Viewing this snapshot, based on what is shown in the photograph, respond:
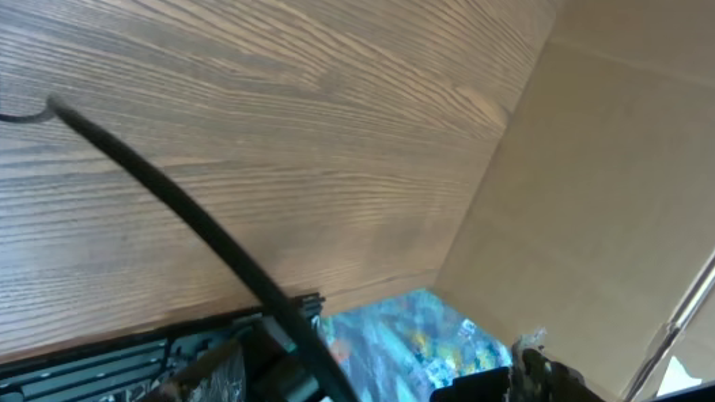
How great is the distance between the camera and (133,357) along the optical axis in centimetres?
47.0

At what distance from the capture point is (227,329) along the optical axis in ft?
1.773

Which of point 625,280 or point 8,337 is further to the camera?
point 625,280

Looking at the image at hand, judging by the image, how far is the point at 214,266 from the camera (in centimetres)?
51.8

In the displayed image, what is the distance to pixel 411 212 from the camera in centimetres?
78.9

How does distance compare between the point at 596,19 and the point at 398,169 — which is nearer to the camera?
the point at 398,169

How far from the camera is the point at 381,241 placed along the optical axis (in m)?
0.760

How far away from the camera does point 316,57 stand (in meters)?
0.482

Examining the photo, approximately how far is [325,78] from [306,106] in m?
0.039

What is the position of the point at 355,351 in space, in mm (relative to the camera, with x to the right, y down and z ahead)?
(-4, 414, 1212)

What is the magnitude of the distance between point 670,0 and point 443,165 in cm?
48.4

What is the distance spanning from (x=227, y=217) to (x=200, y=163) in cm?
8.0

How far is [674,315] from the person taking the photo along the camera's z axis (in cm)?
73.5

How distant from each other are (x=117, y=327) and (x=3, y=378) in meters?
0.096

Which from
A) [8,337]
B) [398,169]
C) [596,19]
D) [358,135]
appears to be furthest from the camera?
[596,19]

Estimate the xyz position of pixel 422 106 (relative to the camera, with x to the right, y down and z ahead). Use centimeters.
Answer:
(9.8, -14.2, 66.3)

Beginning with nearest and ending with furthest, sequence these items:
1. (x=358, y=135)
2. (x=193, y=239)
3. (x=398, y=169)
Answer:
(x=193, y=239), (x=358, y=135), (x=398, y=169)

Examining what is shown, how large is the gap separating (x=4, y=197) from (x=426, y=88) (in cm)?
50.5

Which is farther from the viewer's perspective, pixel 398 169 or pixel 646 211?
pixel 646 211

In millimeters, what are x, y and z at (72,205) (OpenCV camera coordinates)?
(-235, 4, 376)

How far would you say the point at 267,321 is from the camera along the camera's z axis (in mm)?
591

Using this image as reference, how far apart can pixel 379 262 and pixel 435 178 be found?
18.3 cm

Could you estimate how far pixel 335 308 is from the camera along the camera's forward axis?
75.7cm
